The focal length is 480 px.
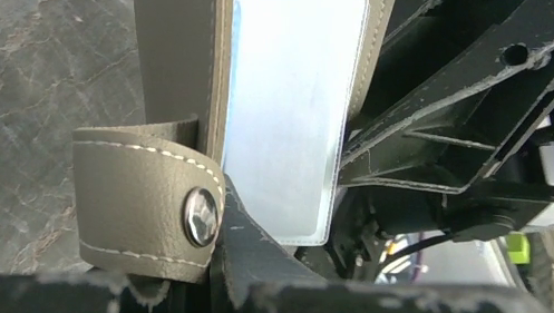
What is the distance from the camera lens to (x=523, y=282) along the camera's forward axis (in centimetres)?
91.8

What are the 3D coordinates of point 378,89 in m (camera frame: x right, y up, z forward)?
(0.041, 0.028, 0.206)

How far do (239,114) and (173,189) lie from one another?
3.09 inches

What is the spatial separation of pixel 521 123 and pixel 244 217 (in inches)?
5.59

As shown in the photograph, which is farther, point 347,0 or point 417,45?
point 417,45

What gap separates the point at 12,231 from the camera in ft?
0.667

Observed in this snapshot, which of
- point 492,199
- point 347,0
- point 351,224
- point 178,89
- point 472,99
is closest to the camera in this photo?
point 178,89

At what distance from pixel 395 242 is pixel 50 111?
379mm

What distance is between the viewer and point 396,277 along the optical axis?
514 millimetres

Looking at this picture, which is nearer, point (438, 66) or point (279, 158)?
point (279, 158)

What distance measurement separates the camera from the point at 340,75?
154 mm

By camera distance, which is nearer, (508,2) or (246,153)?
(246,153)

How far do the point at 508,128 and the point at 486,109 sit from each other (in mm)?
11

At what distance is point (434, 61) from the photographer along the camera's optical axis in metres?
0.207

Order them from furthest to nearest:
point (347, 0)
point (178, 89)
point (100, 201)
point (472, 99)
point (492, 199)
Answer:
point (492, 199), point (472, 99), point (347, 0), point (178, 89), point (100, 201)

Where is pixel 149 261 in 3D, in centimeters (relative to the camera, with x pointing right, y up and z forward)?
(-2.0, -1.6, 7.3)

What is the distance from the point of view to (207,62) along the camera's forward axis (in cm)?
9.7

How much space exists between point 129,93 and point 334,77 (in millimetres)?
161

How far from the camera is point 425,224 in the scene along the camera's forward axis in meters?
0.456

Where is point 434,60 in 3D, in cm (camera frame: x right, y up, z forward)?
(6.4, 4.0, 20.7)

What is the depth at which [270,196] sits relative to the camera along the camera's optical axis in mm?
162

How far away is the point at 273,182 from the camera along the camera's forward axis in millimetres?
161
